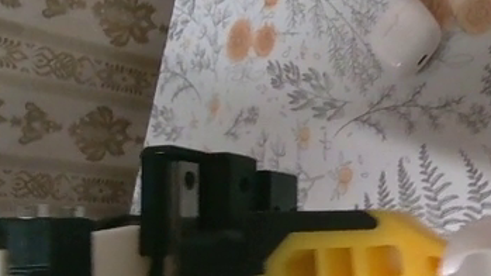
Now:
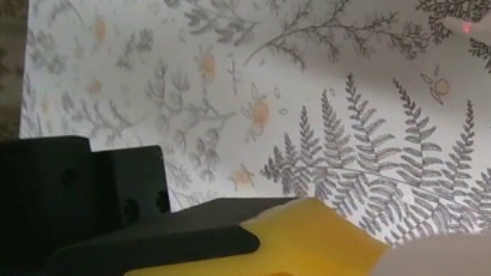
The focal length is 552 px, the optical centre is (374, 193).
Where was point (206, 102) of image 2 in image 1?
[299, 166]
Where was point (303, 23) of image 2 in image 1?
[386, 103]
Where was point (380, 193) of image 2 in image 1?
hidden
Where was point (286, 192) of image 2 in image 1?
hidden
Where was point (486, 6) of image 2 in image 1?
out of view
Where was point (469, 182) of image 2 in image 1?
out of view
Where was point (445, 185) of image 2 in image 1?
out of view
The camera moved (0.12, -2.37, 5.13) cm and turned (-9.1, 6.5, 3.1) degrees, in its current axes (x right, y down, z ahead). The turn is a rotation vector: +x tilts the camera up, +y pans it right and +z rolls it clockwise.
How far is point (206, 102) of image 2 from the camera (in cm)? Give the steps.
Match in image 1: (299, 166)
Lens distortion: small
With the camera's turn undone = (299, 166) rotated by (9.1, -6.5, -3.1) degrees = (228, 81)
Parallax in x = 228 − 206 = 22 px
Pixels from centre = 228 − 374 = -146 px
Depth = (focal length × move right − pixels from centre × move ahead) / parallax = (552 × 0.12 − (-146) × 5.13) / 22 = (66.24 − (-748.98)) / 22 = 815.22 / 22 = 37.1 cm
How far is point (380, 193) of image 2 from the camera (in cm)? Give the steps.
Match in image 1: hidden, so can't triangulate
Estimated depth ≈ 29.1 cm
